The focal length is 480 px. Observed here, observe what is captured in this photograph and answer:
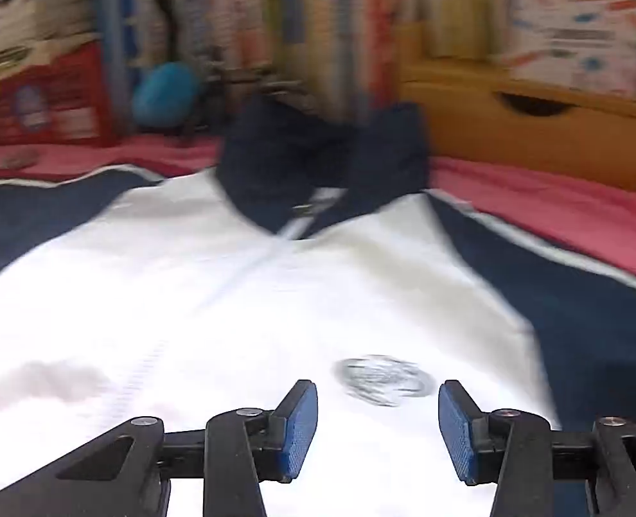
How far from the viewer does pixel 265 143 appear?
0.394 m

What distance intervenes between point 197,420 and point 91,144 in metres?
0.449

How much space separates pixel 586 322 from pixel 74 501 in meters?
0.230

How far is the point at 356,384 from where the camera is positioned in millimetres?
210

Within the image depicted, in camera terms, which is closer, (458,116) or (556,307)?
(556,307)

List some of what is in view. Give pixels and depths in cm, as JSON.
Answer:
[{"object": "round chest badge", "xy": [383, 380], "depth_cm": 21.2}]

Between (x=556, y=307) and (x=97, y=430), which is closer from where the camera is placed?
(x=97, y=430)

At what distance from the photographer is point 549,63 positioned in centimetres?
34.5

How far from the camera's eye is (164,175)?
419mm

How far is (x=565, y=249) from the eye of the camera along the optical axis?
27.2 cm

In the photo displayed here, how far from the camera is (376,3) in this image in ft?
1.290

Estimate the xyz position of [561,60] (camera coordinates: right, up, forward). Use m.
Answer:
(0.196, 0.167, 0.338)

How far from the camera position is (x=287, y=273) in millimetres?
279

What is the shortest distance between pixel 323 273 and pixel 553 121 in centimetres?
24.7

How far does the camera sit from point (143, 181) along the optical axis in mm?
392

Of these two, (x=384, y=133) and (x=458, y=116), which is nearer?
(x=384, y=133)

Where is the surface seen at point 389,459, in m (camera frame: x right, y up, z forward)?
(0.027, -0.080, 0.179)

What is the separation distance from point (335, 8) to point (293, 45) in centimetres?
6.5
